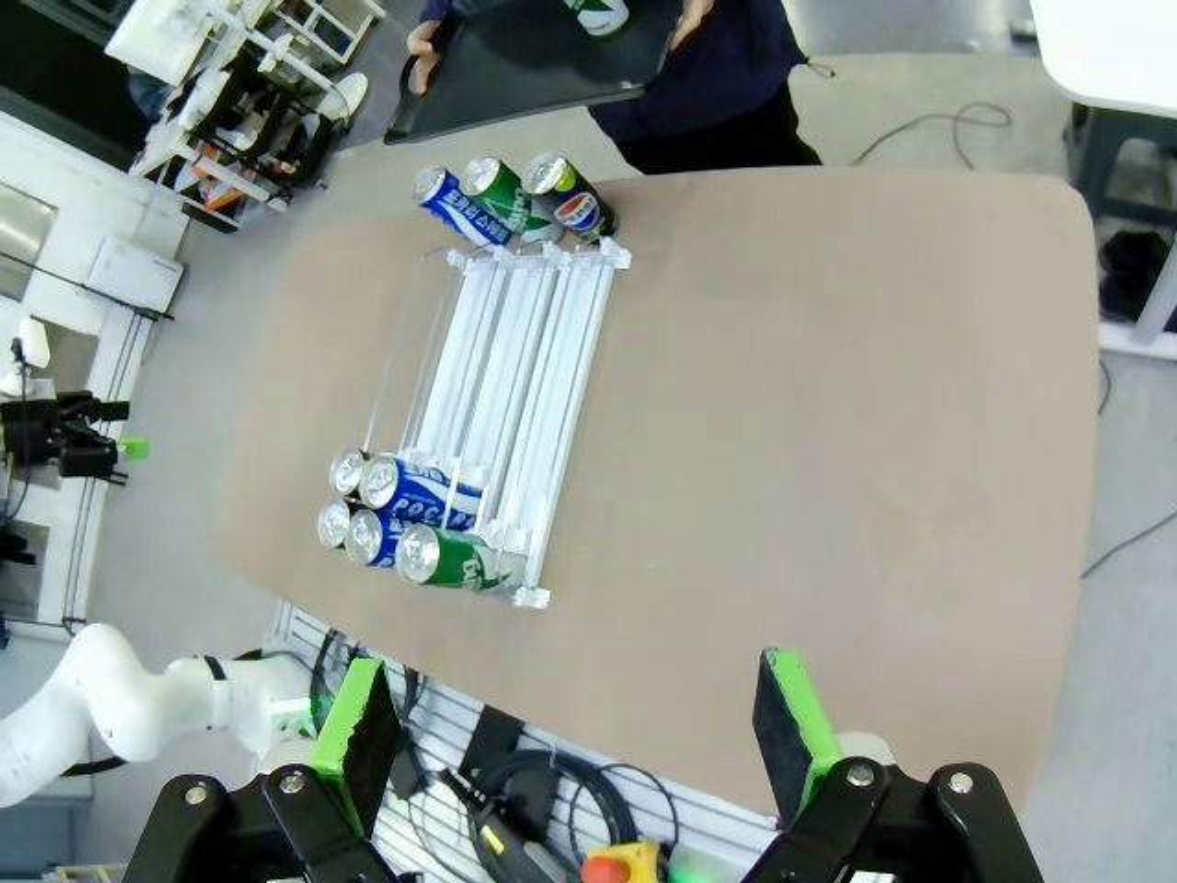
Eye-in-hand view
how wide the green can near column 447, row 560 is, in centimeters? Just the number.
4.7
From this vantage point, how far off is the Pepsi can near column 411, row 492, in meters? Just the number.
0.608
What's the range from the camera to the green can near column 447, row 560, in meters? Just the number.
0.556
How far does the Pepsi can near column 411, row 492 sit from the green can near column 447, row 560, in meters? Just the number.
0.088
